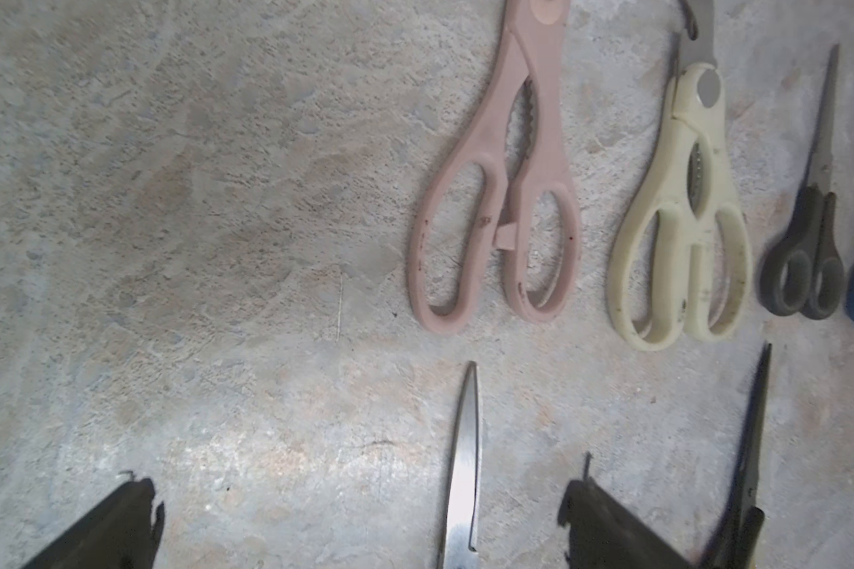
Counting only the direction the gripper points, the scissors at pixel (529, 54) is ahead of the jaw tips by 0.12m.
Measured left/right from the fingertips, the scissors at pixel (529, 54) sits 0.06m right.
